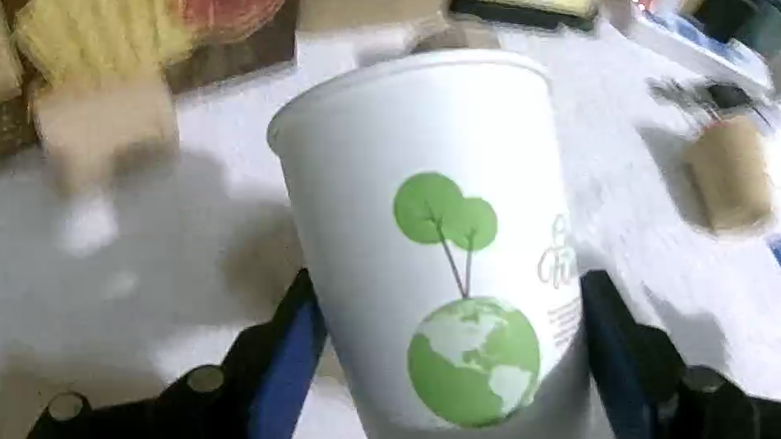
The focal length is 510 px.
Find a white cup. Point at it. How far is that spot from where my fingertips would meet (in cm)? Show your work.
Where the fingertips would meet: pixel (448, 282), depth ~ 13.1 cm
White cup: pixel (421, 168), depth ~ 8.5 cm
Forward = object depth - fingertip depth = 8.5 - 13.1 = -4.6 cm
Right of the fingertips ~ -0.4 cm
Down from the fingertips ~ -3.2 cm
Distance = sqrt(forward**2 + right**2 + down**2) = sqrt((-4.6)**2 + (-0.4)**2 + (-3.2)**2) = 5.6 cm
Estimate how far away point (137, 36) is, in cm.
26.0
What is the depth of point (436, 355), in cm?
8.5
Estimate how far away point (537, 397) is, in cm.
8.8
